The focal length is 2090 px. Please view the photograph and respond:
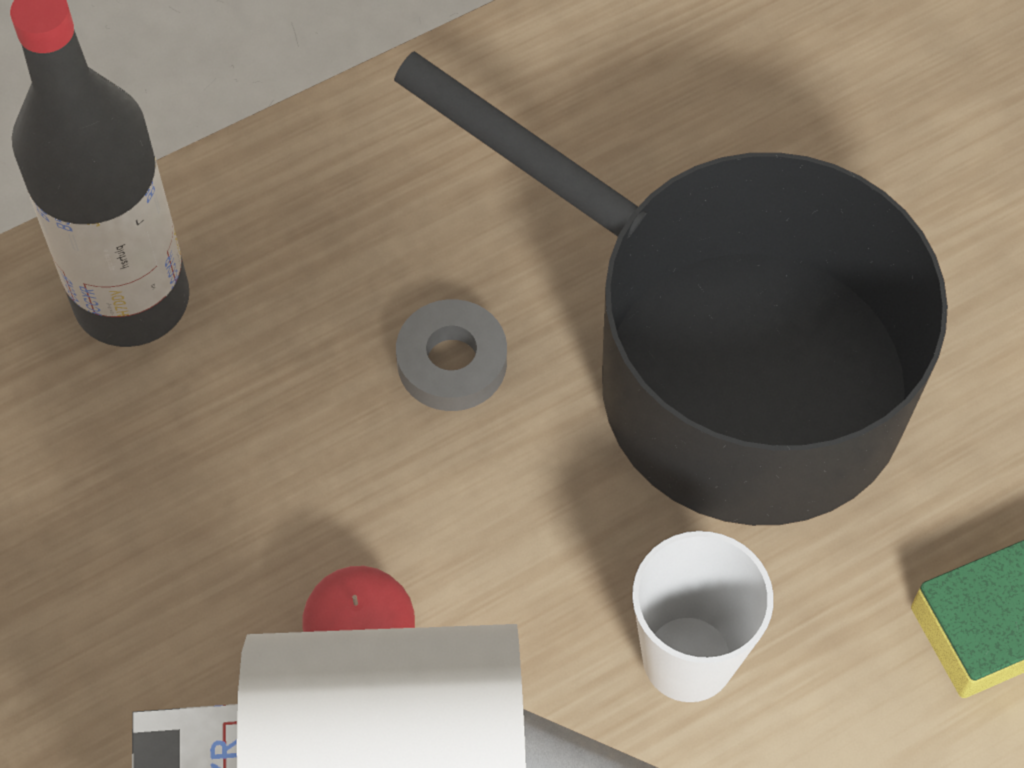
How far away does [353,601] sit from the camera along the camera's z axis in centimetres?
118.5

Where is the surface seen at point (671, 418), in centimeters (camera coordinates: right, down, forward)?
(9.1, 2.0, 119.1)

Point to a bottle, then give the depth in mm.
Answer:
[95,186], 1167 mm

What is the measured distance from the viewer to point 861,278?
1.331 meters

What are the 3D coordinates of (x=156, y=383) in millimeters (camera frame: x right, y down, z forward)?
(-225, 0, 1321)

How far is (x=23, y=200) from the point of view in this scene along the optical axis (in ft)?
7.127

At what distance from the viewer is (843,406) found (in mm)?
1311

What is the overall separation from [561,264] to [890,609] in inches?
12.14

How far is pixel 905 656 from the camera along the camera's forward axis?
1241 millimetres

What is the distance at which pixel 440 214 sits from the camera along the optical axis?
1379 mm

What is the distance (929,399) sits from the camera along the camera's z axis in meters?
1.319

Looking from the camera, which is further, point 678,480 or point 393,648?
point 678,480

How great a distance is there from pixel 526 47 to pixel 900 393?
0.357 metres

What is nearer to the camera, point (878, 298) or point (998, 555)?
point (998, 555)

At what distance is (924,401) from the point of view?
1318 millimetres

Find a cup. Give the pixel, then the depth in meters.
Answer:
(699, 612), 1.239 meters

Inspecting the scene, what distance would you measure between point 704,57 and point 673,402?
0.883 ft

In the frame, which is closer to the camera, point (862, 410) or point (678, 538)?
point (678, 538)

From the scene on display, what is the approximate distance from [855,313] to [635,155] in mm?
185
